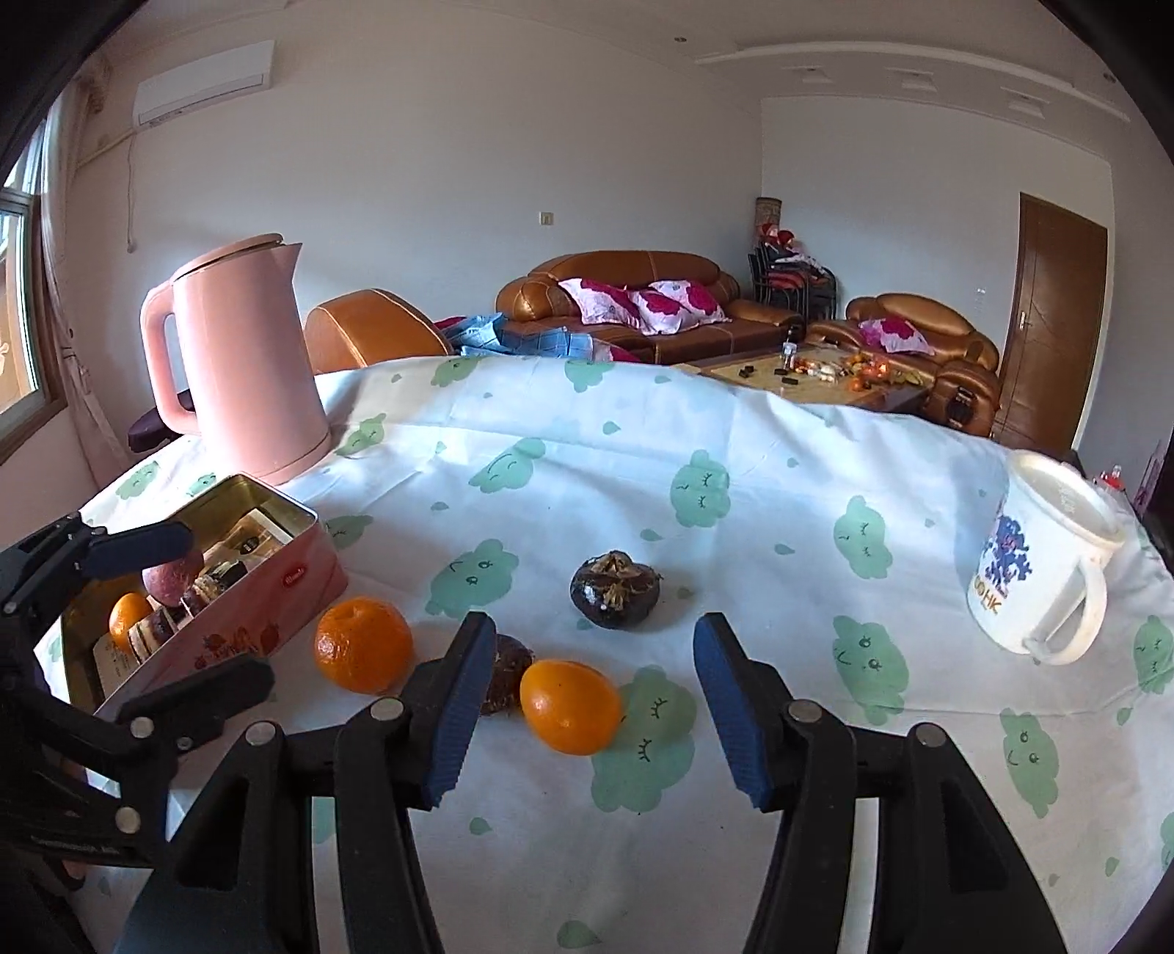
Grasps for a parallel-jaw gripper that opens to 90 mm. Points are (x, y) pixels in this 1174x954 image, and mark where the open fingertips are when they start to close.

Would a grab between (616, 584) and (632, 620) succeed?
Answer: No

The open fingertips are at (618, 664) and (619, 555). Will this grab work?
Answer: Yes

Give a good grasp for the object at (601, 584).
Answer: [[547, 572], [681, 633]]

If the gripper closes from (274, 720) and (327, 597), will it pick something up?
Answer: No

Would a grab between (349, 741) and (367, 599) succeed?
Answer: Yes

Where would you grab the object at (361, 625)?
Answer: [[310, 693], [431, 627]]

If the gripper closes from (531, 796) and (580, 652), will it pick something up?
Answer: Yes

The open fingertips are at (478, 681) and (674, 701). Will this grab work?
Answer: No

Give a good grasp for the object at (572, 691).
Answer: [[500, 784], [632, 661]]

